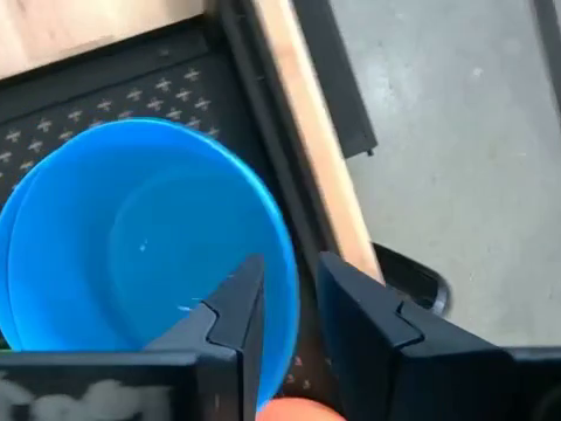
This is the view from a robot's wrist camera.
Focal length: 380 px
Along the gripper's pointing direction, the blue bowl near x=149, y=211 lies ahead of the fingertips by 7.0 centimetres.
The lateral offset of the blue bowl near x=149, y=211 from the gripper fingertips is 6.4 centimetres left.
